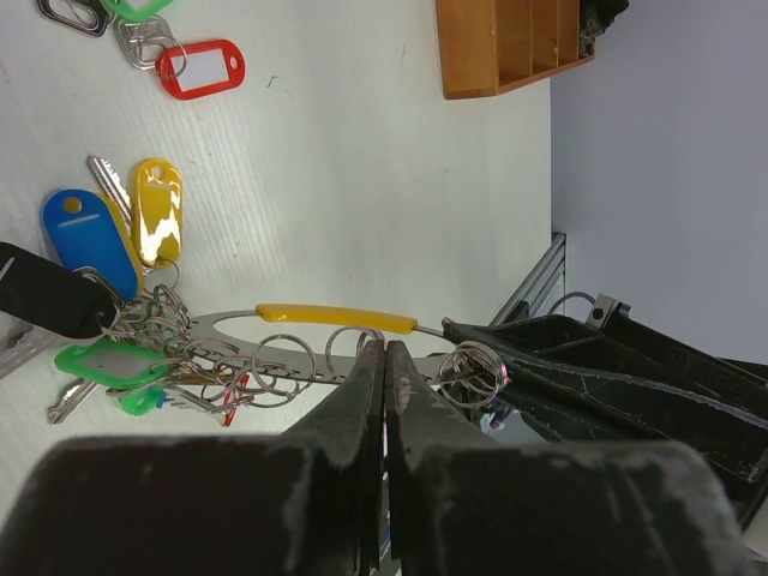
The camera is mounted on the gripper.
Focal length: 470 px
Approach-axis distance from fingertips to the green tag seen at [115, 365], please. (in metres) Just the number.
0.008
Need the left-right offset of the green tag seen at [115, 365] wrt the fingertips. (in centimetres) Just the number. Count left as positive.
10.0
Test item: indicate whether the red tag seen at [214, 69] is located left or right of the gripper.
left
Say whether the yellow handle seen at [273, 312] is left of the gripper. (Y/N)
Y.
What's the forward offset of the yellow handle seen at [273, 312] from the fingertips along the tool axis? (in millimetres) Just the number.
49
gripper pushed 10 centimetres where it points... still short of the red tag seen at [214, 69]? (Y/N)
Y.
